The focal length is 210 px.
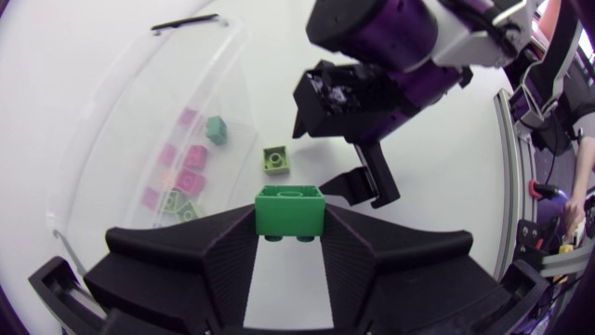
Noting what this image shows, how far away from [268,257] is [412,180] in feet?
0.716

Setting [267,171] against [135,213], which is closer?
[135,213]

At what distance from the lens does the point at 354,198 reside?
190 mm

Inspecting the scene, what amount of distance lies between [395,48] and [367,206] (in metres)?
0.203

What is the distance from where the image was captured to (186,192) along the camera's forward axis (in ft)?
0.558

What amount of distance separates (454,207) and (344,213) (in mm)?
266

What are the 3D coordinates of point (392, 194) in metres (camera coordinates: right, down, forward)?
(0.091, 0.037, 0.166)

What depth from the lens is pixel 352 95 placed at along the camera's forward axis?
135 millimetres

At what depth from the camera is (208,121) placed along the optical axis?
0.175 metres

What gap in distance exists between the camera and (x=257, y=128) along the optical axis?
0.317 meters

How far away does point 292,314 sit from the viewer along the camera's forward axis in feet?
0.674

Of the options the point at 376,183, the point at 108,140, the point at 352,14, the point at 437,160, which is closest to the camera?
the point at 352,14

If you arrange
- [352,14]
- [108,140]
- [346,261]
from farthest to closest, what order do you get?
[108,140], [352,14], [346,261]

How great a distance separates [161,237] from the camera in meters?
0.045

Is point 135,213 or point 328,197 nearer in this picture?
point 135,213

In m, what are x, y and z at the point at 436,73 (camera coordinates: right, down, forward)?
(0.101, -0.054, 0.111)

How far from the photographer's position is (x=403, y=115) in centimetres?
14.9

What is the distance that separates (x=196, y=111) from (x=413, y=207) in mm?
273

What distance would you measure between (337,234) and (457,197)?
28.3 centimetres

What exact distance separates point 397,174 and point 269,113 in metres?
0.213

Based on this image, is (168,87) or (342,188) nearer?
(342,188)

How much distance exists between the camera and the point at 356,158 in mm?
279

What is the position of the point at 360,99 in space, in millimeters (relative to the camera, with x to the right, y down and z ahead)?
(49, -36, 136)
